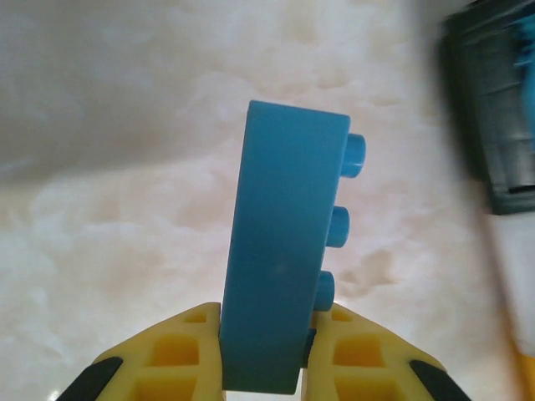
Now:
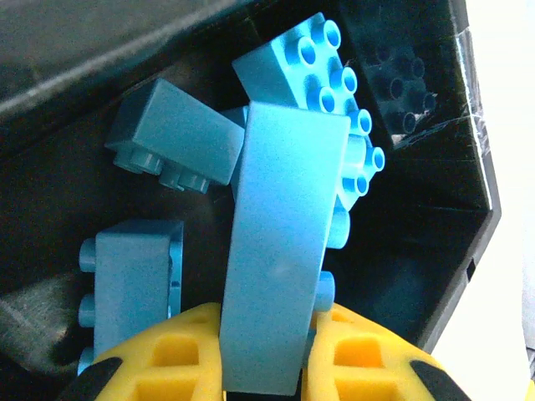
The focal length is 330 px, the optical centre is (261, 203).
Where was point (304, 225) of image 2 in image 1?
moved
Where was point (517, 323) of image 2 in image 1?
out of view
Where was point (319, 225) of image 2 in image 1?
moved
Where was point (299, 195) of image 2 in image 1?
moved
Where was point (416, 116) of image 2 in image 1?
out of view
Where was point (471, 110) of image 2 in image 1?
out of view
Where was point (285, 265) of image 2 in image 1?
moved
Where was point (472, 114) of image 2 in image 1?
out of view
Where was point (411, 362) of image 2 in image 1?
on the gripper
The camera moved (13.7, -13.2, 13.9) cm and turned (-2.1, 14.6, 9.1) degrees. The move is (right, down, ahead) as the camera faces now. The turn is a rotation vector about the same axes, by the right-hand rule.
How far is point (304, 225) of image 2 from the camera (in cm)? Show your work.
Match in image 1: it moved, so can't triangulate
Depth by eye ≈ 6.5 cm
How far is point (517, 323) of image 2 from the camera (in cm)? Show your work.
Match in image 1: out of view, so can't triangulate
Depth by eye ≈ 44.6 cm
